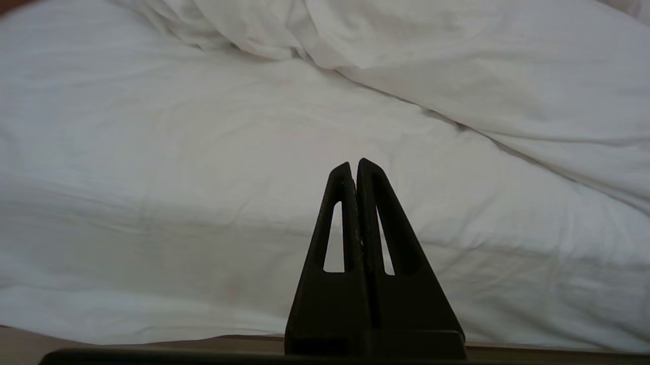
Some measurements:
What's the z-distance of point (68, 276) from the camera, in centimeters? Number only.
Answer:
47.4
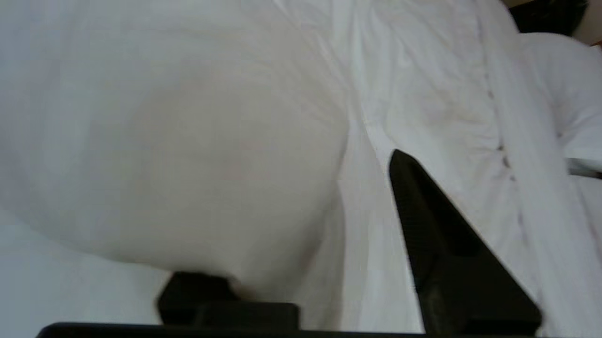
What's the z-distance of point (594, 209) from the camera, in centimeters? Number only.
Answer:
119.8
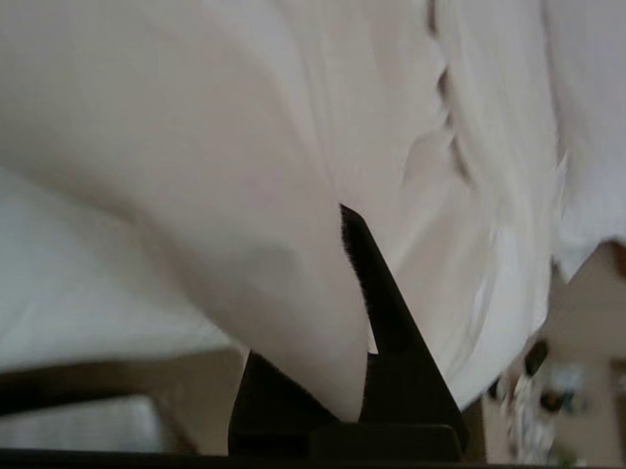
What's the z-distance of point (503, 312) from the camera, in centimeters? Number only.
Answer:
53.6
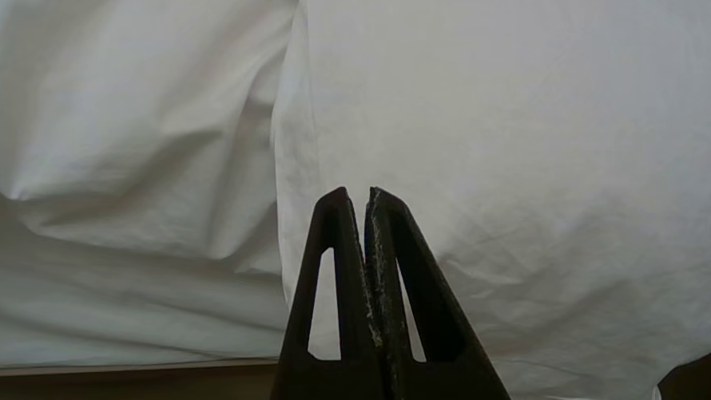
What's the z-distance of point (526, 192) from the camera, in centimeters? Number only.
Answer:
24.6
